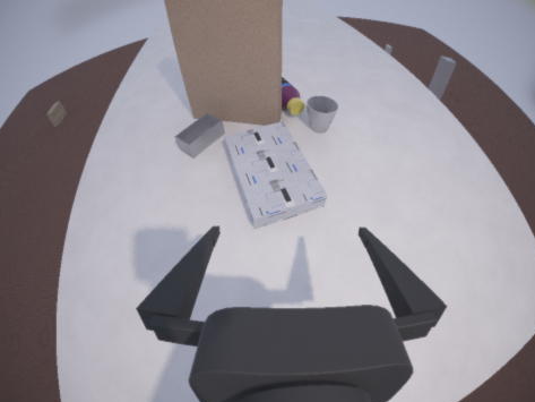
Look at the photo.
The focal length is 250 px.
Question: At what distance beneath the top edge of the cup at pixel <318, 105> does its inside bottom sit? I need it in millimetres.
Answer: 47

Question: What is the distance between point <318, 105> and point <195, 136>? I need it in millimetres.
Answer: 224

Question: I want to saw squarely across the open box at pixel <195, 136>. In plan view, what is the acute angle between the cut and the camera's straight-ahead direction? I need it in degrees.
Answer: 52

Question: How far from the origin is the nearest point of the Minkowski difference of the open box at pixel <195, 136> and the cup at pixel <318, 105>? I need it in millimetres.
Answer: 141

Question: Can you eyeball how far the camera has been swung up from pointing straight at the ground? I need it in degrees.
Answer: 33

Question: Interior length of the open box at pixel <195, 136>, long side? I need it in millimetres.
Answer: 71

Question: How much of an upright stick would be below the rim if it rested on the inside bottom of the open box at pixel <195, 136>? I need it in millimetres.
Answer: 29

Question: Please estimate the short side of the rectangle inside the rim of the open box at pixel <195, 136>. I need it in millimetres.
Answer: 37

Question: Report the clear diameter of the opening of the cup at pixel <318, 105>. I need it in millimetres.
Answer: 51

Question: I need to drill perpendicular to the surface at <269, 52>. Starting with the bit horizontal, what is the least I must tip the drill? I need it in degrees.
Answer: 0

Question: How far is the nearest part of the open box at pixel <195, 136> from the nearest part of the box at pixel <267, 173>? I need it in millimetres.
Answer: 29

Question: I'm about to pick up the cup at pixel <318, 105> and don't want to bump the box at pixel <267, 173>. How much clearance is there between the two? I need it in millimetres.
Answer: 45

